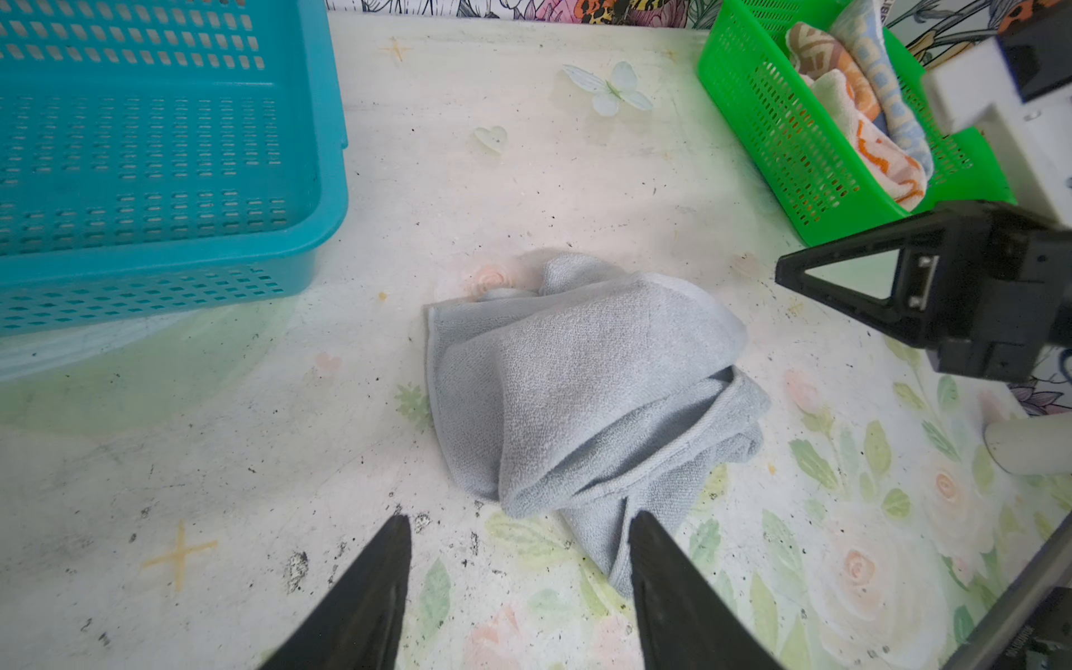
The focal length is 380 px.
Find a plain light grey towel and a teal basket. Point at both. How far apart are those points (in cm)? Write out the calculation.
Plain light grey towel: at (593, 403), depth: about 19.7 cm
Teal basket: at (173, 129), depth: about 29.1 cm
Difference across the image: about 35.6 cm
Depth difference = 29.1 - 19.7 = 9.4 cm
Total distance = sqrt(difference across the image^2 + depth difference^2) = sqrt(35.6^2 + 9.4^2) = 36.8 cm
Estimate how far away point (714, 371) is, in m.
0.247
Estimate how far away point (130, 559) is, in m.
0.198
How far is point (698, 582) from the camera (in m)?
0.070
